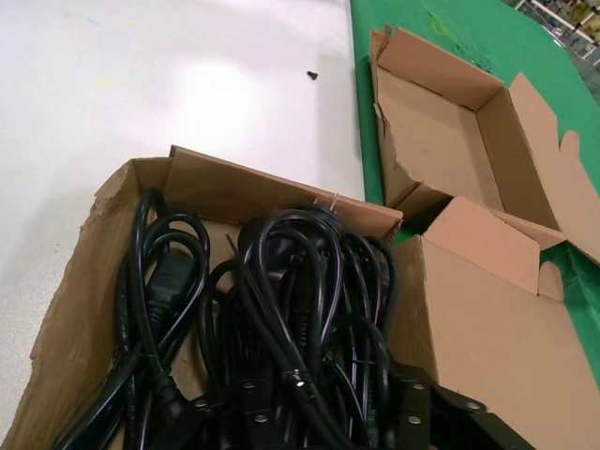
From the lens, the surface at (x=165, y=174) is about 9.3 in away.
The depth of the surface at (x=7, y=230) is 8.4 in.
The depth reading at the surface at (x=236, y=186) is 9.8 in.
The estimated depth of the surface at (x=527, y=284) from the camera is 14.2 in.
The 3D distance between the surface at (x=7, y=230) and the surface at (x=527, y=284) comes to 16.7 in.
